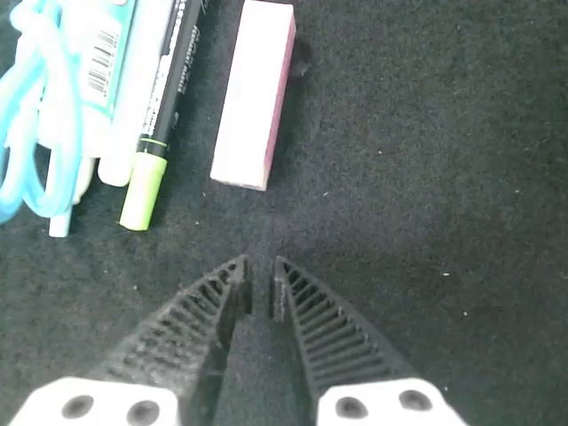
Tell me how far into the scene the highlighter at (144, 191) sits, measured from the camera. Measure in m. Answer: 0.140
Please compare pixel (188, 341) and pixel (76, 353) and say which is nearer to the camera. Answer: pixel (188, 341)
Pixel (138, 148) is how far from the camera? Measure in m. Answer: 0.140
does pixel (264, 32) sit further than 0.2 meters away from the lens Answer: no
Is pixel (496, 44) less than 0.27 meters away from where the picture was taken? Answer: yes
